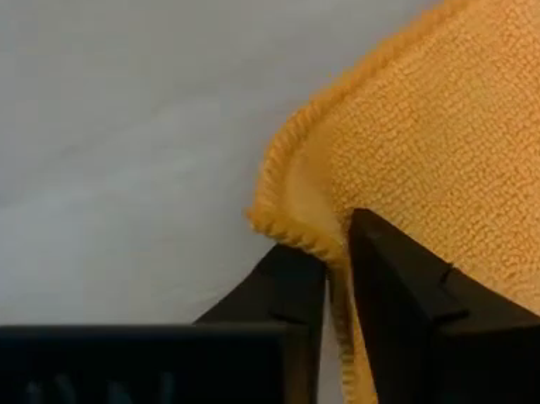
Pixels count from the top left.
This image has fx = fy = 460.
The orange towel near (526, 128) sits 2 in from the gripper's fingertips.
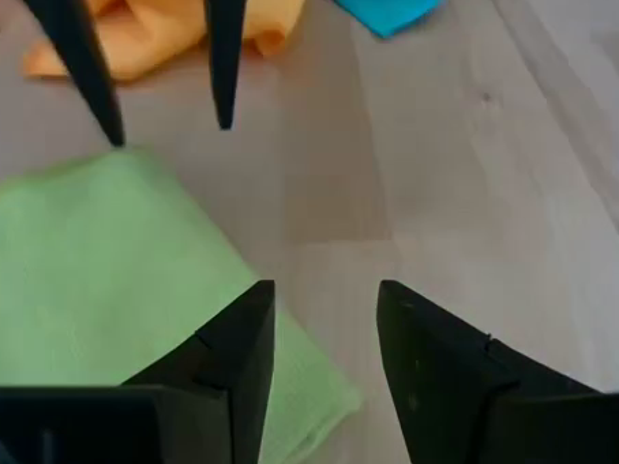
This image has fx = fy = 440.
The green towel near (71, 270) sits 5 in from the gripper's fingertips.
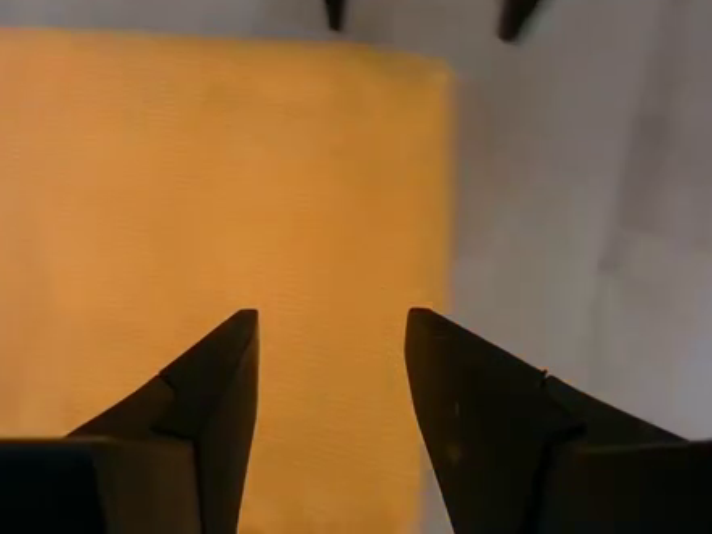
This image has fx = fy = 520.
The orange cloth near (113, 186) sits 4 in from the gripper's fingertips.
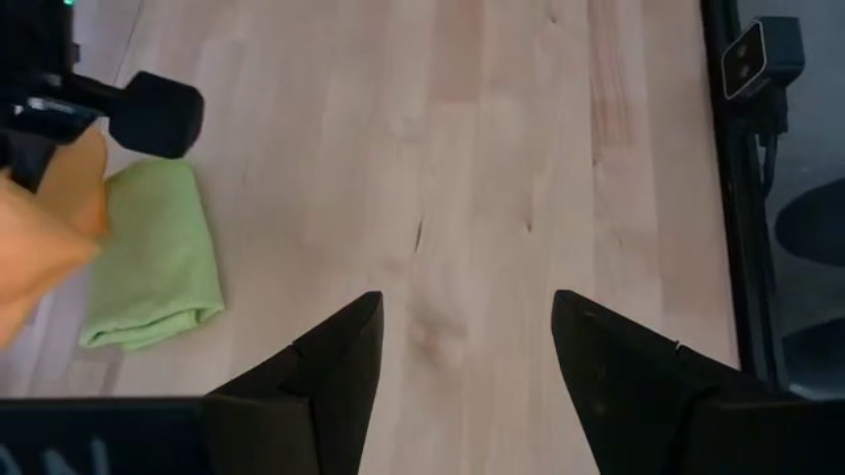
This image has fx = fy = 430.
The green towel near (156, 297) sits 13 in from the gripper's fingertips.
